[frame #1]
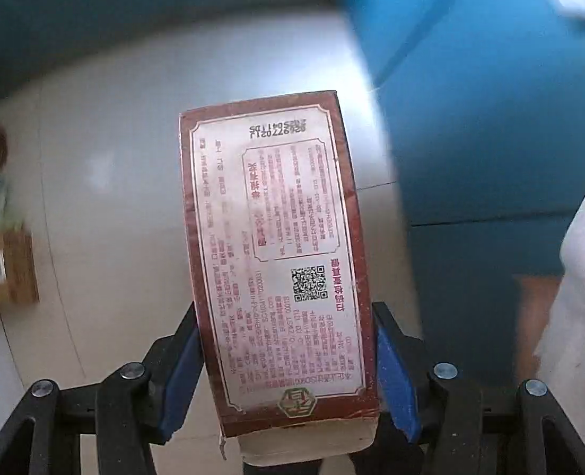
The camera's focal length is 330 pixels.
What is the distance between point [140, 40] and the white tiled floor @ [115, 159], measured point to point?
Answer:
36.8cm
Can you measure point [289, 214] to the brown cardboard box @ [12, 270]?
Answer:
88.3cm
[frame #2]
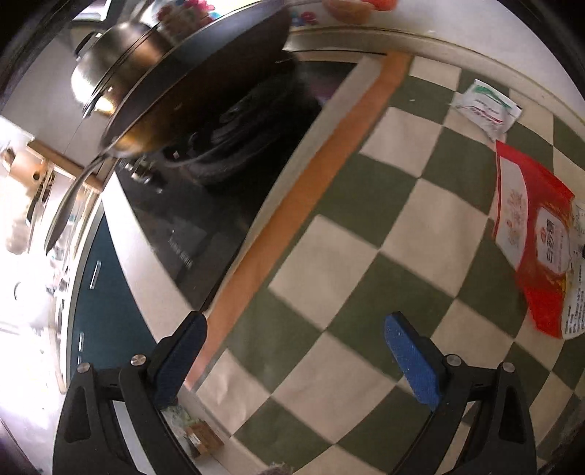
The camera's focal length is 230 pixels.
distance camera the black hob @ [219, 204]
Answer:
23.0cm
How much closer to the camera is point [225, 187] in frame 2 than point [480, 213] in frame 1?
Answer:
22.4cm
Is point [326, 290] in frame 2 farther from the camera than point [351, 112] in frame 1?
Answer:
No
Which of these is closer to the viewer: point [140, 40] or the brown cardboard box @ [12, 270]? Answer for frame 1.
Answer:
The brown cardboard box @ [12, 270]
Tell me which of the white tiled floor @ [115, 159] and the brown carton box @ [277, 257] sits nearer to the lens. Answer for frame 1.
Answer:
The brown carton box
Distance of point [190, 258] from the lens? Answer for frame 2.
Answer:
22.9cm
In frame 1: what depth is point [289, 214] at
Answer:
10.9cm
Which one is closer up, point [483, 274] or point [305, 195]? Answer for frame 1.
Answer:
Point [305, 195]
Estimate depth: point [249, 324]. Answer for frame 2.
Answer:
17.8cm
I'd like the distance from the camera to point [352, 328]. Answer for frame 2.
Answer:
14.4cm
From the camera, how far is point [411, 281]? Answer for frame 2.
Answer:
13.5cm
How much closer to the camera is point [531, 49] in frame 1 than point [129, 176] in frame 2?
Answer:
15.0cm
